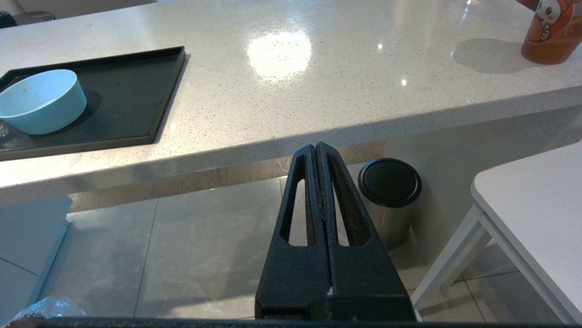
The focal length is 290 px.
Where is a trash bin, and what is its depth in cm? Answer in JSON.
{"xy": [388, 179], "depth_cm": 96.8}
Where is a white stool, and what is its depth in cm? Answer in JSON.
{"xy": [526, 192], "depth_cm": 43.4}
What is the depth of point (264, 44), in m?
0.556
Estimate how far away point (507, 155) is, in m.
0.602
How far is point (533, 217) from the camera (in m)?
0.409
